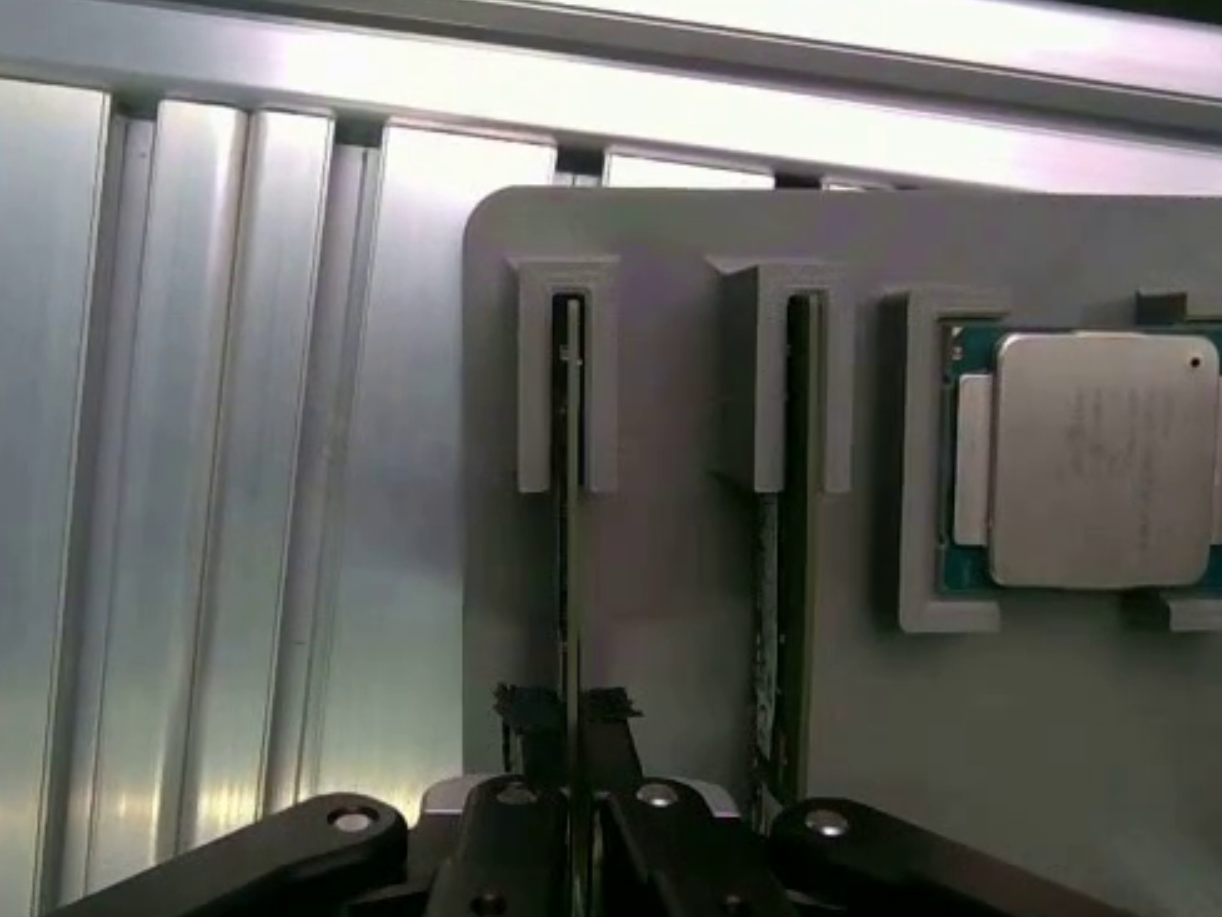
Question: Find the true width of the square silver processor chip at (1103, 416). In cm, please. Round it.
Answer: My estimate is 4 centimeters.

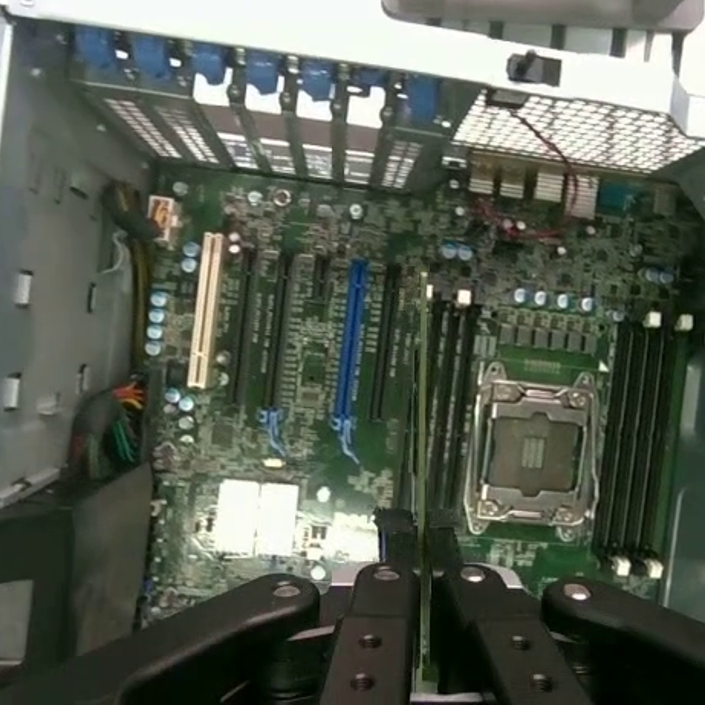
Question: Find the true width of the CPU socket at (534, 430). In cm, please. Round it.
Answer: My estimate is 8 centimeters.

